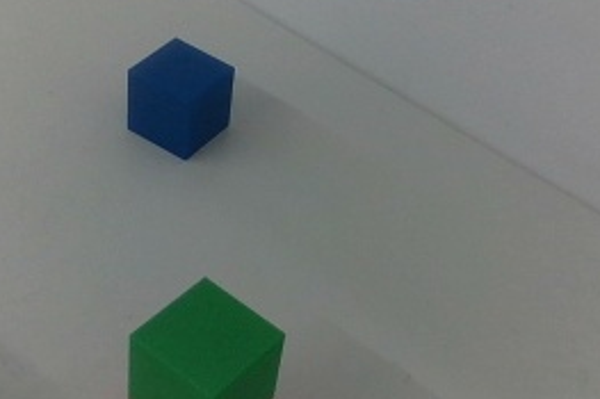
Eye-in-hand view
Query: Depth of the blue cube at x=179, y=96 from the viewer (inches)?
Result: 26.4 inches
Query: 6 inches wide hole, the blue cube at x=179, y=96 pass or not
Write 1 for yes and 0 for no.
Result: 1
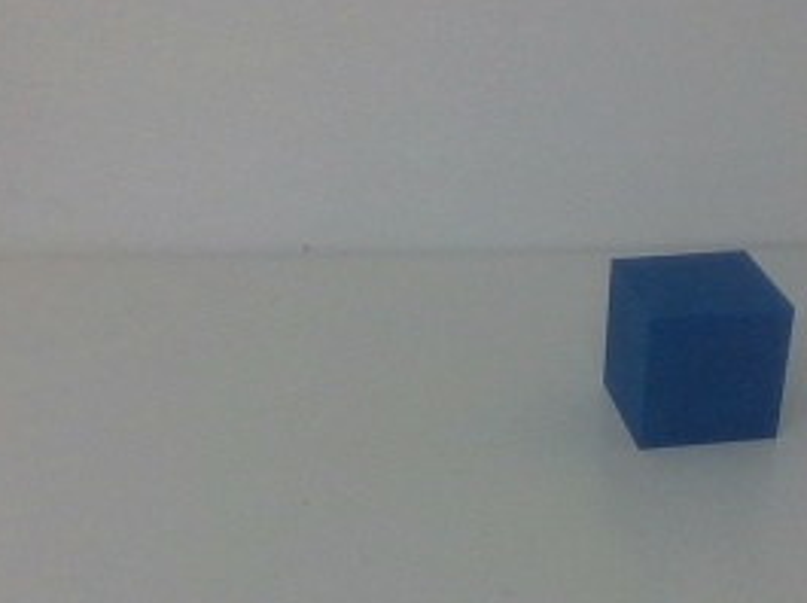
Query: Depth of the blue cube at x=695, y=342 from the viewer (inches)?
Result: 18.1 inches
